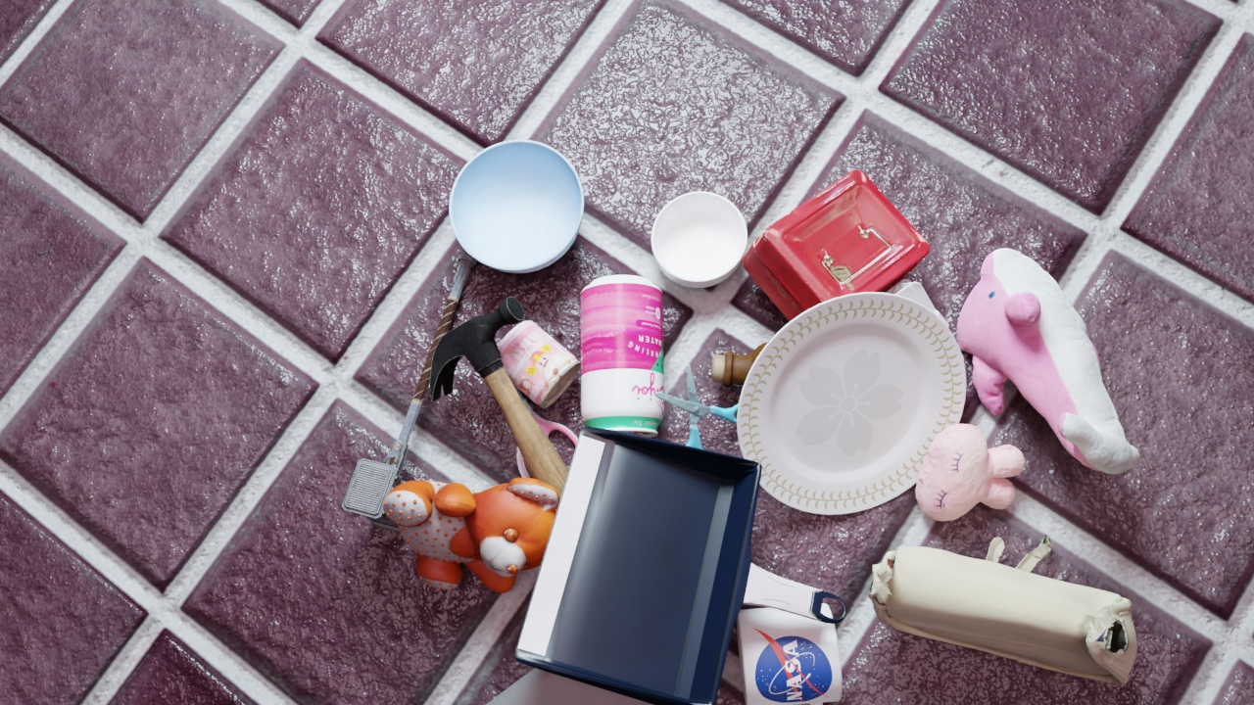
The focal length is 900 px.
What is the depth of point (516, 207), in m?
0.971
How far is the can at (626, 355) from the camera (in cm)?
95.9
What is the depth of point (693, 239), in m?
0.970
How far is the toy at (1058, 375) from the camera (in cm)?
91.1
